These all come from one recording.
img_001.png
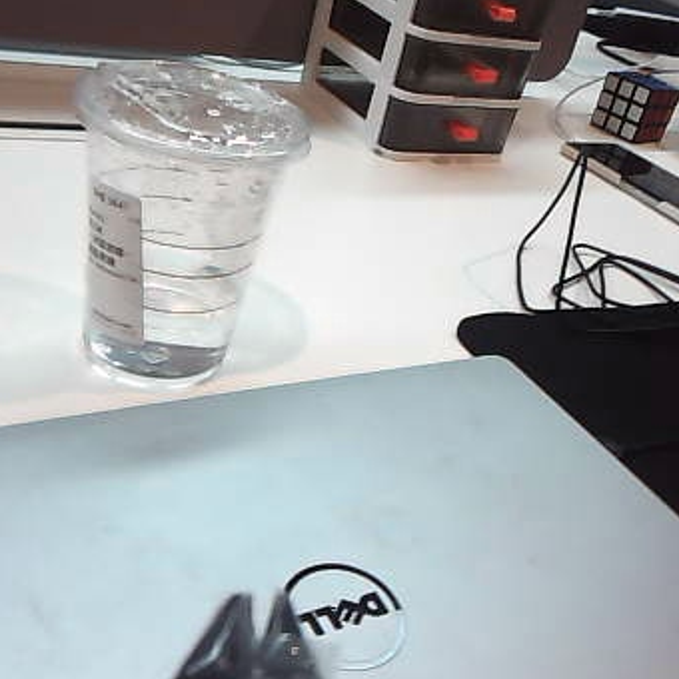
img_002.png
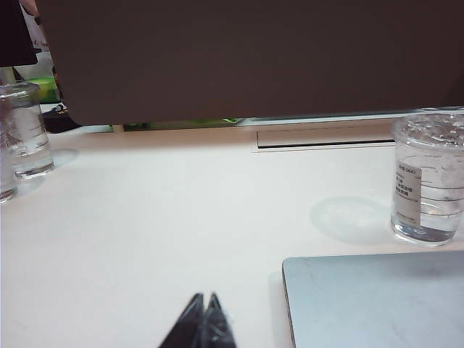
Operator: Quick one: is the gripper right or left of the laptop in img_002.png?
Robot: left
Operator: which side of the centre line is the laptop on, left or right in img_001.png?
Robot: left
